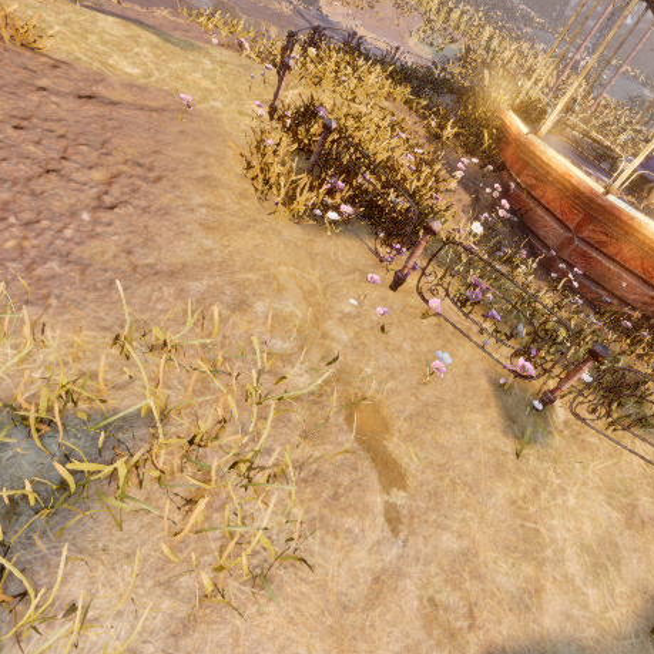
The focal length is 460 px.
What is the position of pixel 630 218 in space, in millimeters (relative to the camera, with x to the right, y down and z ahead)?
(5195, -1856, 7245)

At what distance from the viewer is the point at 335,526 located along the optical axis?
9.94 ft

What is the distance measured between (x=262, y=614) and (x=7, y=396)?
73.4 inches

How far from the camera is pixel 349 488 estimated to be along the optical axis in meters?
3.25

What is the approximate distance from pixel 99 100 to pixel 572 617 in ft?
22.3

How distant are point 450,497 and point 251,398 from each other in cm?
170

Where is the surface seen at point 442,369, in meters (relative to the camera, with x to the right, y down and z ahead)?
(1.05, 0.37, 4.05)

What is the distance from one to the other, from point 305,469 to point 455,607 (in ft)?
4.22

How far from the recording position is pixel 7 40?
5.41 metres

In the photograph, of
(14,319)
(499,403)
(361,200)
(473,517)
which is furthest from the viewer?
(361,200)

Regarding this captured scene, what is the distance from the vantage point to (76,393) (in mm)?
2964

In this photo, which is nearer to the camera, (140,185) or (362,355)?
(362,355)

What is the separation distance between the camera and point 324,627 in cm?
264

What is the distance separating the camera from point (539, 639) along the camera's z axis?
3.06m

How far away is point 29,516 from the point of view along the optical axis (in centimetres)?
244

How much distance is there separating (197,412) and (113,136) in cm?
351

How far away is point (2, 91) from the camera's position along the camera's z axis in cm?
474

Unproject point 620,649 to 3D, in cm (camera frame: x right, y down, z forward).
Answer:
(207, 225, 322)

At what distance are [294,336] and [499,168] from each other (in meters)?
8.14

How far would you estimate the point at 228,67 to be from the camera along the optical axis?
7737mm

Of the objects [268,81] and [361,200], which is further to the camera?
[268,81]

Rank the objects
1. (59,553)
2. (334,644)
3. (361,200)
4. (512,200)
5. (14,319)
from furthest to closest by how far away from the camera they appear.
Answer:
1. (512,200)
2. (361,200)
3. (14,319)
4. (334,644)
5. (59,553)

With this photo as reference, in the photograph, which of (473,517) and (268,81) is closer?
(473,517)
